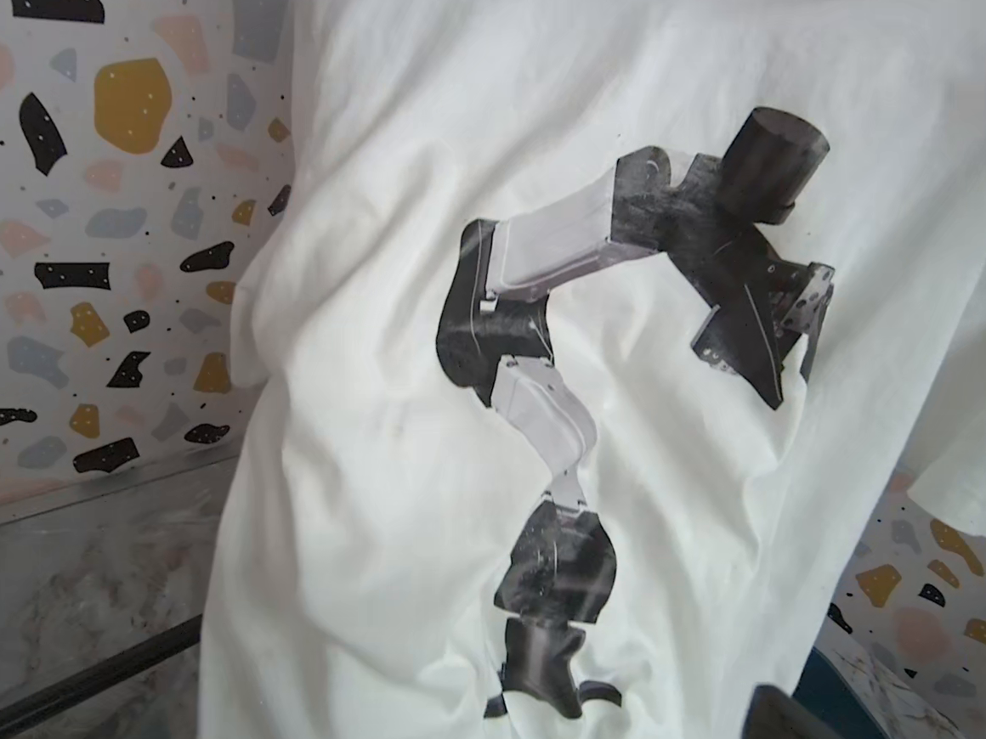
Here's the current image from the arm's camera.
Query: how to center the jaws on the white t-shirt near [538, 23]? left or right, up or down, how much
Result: 38 millimeters to the right; 113 millimeters up
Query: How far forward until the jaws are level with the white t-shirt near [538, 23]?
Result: 248 millimeters
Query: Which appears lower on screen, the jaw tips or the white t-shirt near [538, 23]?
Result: the jaw tips
